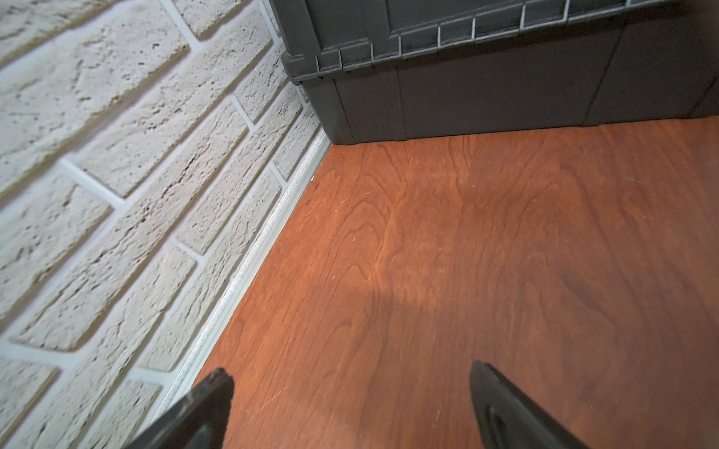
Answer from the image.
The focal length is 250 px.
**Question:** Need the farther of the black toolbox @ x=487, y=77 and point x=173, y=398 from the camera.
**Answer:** point x=173, y=398

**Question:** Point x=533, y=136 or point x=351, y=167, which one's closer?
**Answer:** point x=533, y=136

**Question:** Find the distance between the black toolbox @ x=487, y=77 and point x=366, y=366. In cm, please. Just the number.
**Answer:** 25.9

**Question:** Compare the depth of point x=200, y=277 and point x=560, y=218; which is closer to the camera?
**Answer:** point x=560, y=218

